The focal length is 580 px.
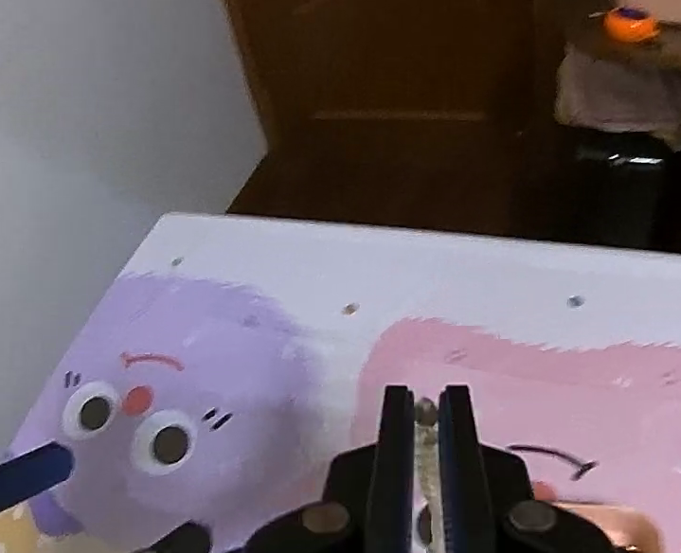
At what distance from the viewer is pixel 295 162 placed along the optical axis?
6.155 ft

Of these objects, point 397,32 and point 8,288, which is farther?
point 397,32

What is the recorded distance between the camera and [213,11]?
149.3cm

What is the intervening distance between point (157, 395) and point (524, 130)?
1344 mm

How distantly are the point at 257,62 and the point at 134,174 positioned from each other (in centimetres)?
58.5

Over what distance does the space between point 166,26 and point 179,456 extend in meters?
1.20

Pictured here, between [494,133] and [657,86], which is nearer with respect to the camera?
[657,86]

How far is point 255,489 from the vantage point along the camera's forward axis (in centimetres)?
44.6

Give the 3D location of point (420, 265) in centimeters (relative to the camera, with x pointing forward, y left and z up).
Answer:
(58.2, -8.0, 1.1)

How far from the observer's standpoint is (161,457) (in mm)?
484

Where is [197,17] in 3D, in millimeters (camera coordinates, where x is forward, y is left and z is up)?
(1434, 408, 693)

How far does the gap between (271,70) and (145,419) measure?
139.0 centimetres

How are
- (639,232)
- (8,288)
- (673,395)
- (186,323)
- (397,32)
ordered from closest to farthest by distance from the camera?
(673,395) < (186,323) < (8,288) < (639,232) < (397,32)

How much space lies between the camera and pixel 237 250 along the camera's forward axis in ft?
2.15

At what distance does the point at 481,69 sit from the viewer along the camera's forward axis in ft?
4.79

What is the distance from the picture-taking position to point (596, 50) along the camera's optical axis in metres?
0.77

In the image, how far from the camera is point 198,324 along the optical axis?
58.8 centimetres
